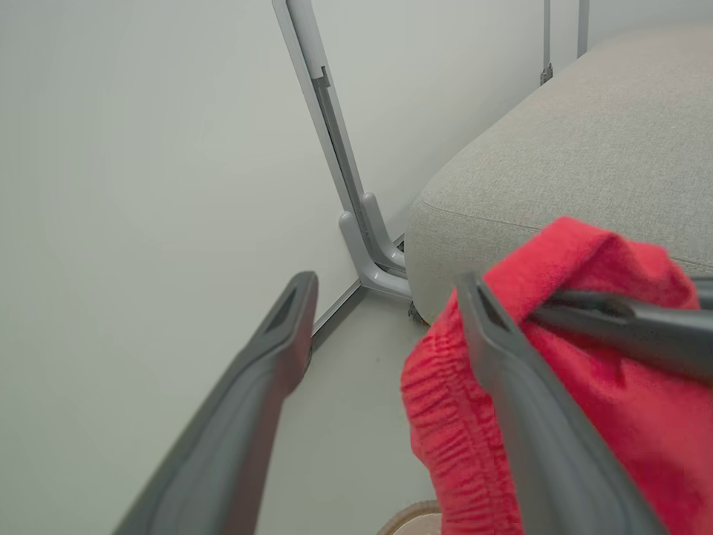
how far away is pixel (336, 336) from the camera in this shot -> 83 cm
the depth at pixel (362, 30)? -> 67 cm
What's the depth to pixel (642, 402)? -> 8 cm
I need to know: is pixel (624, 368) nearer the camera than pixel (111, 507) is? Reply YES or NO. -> YES
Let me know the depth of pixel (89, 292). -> 47 cm
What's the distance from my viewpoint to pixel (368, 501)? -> 54 cm
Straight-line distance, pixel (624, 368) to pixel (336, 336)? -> 76 cm
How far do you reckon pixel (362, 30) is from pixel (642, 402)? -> 76 cm
